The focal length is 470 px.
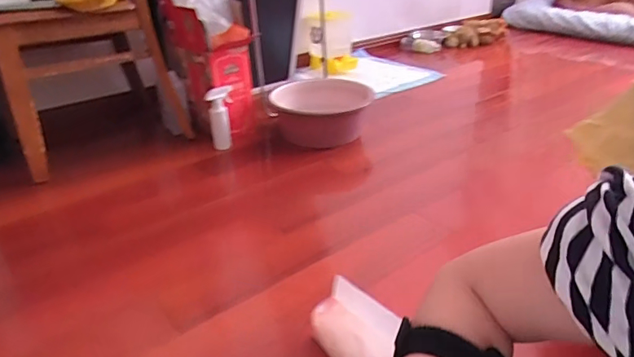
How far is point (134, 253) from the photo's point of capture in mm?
1053

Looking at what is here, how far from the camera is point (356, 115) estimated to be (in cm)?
139.1

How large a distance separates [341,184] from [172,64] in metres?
0.756

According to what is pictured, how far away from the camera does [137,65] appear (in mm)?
1724

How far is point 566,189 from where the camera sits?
1298 mm

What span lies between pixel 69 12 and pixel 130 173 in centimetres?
48.1

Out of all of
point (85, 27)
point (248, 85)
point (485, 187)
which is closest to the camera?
point (485, 187)

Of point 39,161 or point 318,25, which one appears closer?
point 39,161

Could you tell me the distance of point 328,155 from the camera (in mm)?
1426

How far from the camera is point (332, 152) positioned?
4.704ft

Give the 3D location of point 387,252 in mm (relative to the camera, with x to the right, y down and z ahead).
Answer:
(145, 152, 965)

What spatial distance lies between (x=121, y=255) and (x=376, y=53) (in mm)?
2014

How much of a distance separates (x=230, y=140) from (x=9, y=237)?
691 mm

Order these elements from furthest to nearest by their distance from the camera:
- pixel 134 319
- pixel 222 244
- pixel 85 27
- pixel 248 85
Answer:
pixel 248 85 > pixel 85 27 > pixel 222 244 > pixel 134 319

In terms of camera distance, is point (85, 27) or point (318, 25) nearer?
point (85, 27)

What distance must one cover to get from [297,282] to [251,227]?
8.73 inches

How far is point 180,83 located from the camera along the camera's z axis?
5.317 ft

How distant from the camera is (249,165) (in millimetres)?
1489

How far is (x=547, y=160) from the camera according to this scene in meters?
1.291

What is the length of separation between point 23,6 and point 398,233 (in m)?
1.104

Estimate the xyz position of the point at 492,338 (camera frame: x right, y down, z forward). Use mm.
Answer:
(113, 103, 300)

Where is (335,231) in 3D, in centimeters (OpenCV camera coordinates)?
(4.3, 12.3, 109.6)

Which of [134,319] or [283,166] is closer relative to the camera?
[134,319]
